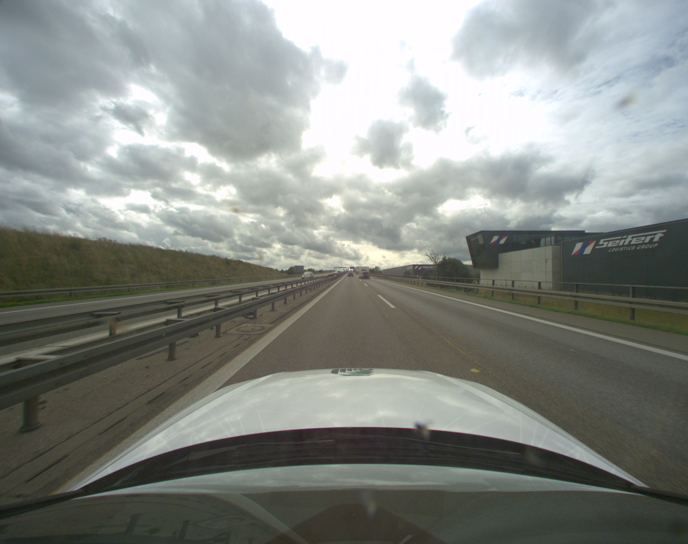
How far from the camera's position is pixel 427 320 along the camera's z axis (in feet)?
26.0

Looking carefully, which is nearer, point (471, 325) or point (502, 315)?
point (471, 325)

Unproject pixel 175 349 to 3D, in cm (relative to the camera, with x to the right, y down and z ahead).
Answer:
(-342, 155, 510)

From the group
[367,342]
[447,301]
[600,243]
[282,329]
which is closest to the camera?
[367,342]

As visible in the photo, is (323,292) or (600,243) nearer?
(323,292)

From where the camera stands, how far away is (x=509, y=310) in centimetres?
974

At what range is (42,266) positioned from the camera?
70.4ft

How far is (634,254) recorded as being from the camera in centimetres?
5571

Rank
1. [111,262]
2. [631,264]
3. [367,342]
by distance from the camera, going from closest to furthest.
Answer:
[367,342]
[111,262]
[631,264]

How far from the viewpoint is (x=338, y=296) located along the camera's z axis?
1609 centimetres

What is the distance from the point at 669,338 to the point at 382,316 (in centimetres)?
671

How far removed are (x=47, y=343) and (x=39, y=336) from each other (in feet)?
6.68

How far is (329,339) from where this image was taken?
579 cm

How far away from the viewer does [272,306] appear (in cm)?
1056

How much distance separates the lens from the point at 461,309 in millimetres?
10055

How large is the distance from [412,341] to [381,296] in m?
10.3

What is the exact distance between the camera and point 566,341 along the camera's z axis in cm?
543

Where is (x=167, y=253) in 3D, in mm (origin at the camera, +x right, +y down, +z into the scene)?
(-29840, -2850, 42302)

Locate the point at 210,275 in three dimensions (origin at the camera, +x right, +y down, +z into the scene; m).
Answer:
(-24.81, 0.79, 46.25)

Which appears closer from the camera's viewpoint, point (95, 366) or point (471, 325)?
point (95, 366)

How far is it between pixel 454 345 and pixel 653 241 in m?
76.2

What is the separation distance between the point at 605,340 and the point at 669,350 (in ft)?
2.89

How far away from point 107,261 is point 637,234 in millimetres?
92366
